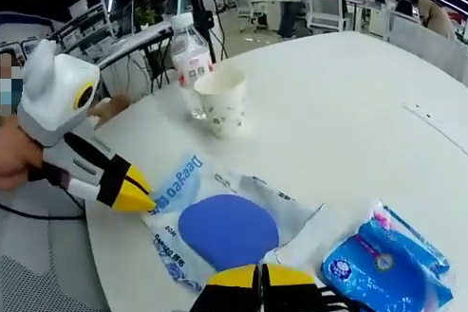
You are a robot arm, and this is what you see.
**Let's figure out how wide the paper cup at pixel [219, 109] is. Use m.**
0.055 m

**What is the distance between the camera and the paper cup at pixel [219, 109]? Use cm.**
23.8 cm

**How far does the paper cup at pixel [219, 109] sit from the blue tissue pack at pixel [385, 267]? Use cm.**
25.3 cm

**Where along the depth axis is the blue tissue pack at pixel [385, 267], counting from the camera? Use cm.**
14.2 cm

